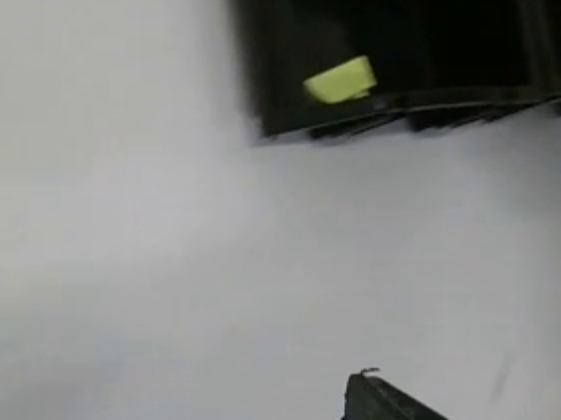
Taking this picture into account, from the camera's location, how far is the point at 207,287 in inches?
17.65

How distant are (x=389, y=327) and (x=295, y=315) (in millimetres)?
77

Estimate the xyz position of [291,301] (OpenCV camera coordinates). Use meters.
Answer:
(0.006, 0.056, 0.482)

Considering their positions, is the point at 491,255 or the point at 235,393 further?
the point at 491,255

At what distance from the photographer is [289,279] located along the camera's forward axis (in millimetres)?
484

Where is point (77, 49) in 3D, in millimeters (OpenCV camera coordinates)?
(-109, -87, 423)

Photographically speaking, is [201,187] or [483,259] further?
[483,259]

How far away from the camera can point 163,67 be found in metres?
0.455

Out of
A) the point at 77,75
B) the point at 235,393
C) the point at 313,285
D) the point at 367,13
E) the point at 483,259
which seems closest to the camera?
the point at 77,75

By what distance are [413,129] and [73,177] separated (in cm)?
25.4

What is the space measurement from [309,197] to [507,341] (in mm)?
201

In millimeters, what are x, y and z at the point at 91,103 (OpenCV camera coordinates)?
(-102, -58, 423)

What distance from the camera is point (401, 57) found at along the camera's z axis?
56.9 centimetres

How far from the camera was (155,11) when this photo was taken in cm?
45.7

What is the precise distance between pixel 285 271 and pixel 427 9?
22.1cm

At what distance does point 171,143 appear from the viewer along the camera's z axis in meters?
0.449

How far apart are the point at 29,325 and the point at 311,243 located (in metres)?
0.190

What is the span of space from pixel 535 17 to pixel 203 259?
0.260m

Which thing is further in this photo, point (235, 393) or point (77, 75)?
point (235, 393)

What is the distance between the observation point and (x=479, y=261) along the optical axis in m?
0.589

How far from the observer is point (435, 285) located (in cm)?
55.9

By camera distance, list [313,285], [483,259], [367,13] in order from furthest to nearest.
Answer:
[483,259]
[367,13]
[313,285]

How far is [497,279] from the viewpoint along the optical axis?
59.8 centimetres
